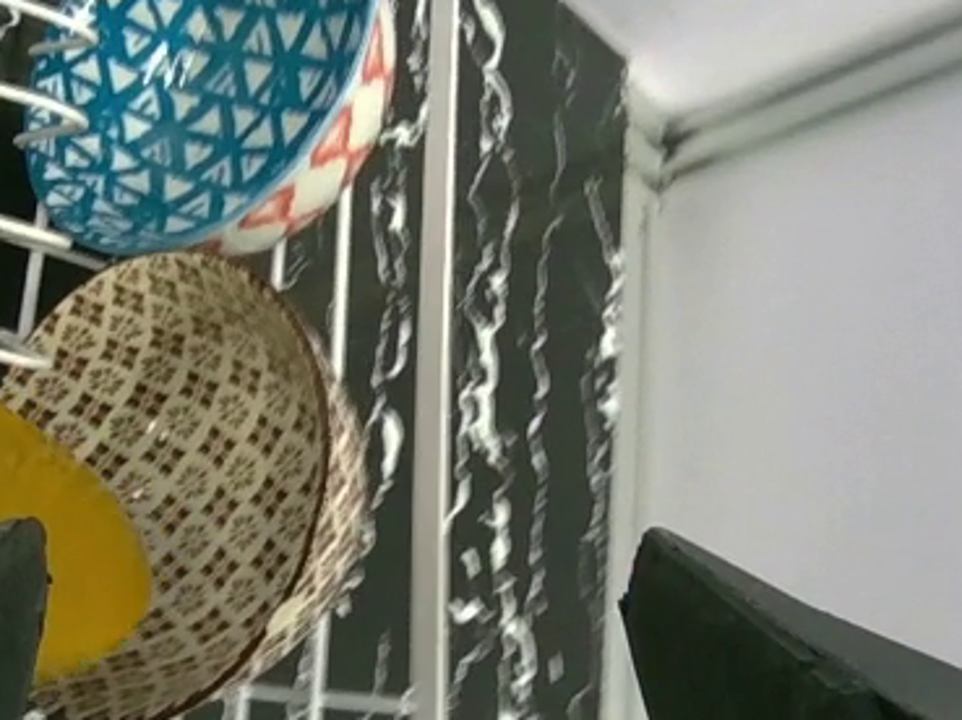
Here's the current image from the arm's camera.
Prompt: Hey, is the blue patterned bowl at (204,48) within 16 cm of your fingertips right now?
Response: Nope.

